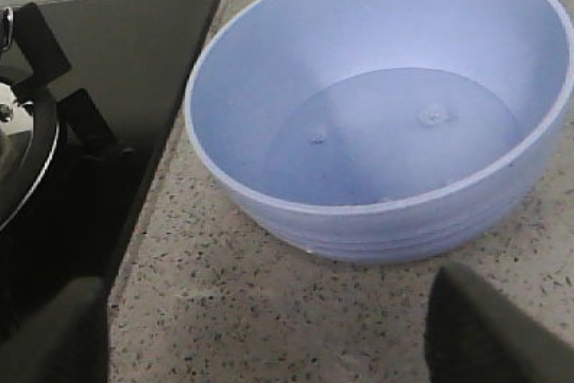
Seen from the wrist camera, the light-blue bowl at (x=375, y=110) is offset from the fingertips by 52 millimeters to the right.
Projected onto the approach axis, the distance from the fingertips to the light-blue bowl comes to 218 millimeters.
